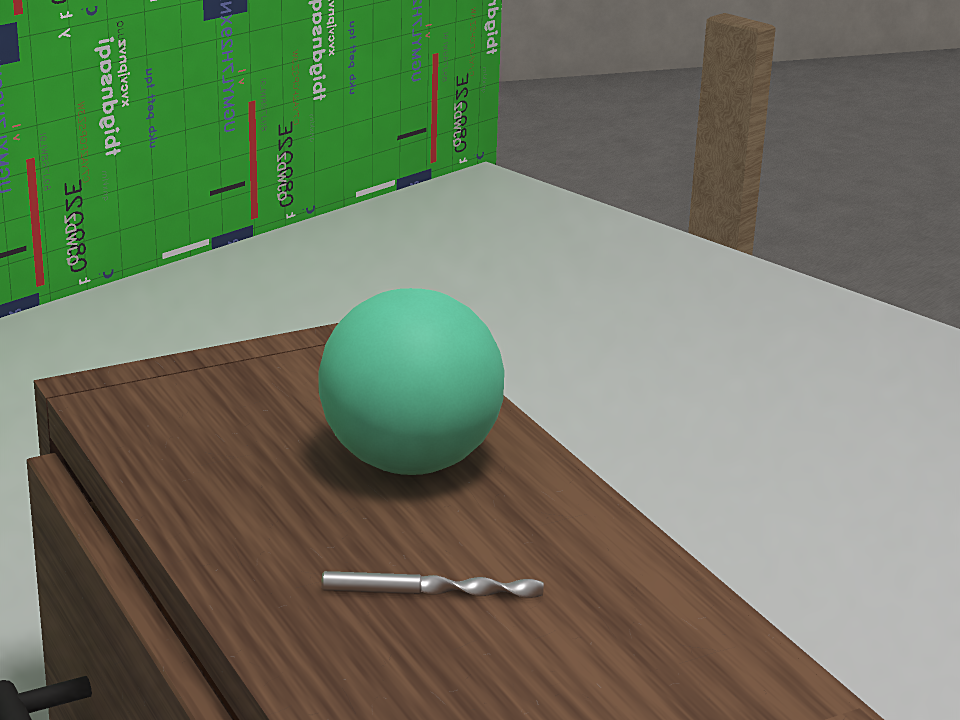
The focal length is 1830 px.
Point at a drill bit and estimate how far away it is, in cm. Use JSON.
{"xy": [425, 584], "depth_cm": 59.0}
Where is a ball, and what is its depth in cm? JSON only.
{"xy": [411, 381], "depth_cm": 62.3}
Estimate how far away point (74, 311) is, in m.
1.178
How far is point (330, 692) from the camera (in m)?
0.543
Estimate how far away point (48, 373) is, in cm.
109.7
